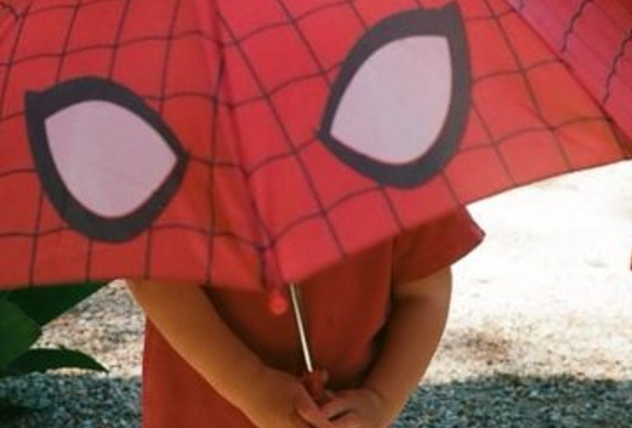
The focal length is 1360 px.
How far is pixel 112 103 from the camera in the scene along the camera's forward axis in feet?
4.74

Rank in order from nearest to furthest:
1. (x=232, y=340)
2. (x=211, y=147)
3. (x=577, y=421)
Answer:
(x=211, y=147) → (x=232, y=340) → (x=577, y=421)

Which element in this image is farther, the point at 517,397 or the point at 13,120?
the point at 517,397

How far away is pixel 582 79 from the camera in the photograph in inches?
62.1

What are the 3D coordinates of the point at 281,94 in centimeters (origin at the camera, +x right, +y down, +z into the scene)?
(-4, -13, 143)

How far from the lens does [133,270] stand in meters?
1.36

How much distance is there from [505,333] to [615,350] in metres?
0.36

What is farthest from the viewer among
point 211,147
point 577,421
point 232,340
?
point 577,421

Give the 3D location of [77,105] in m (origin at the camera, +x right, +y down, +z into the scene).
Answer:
(-0.26, -0.12, 1.46)

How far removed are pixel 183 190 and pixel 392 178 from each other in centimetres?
22

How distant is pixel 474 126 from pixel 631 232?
405 centimetres

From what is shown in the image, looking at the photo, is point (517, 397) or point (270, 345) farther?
point (517, 397)

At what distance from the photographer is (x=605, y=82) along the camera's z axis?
1615 millimetres

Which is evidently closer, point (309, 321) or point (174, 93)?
point (174, 93)

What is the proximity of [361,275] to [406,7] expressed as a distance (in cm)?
39

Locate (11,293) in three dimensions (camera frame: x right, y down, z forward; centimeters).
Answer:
(-68, 18, 301)

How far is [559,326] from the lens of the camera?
4372 mm

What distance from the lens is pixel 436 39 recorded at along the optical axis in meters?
1.51

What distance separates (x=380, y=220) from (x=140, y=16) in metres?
0.36

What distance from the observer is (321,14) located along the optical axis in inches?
58.2

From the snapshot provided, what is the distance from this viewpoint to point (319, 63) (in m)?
1.45

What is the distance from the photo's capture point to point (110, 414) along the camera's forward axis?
11.8 ft

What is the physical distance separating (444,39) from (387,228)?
0.26 m
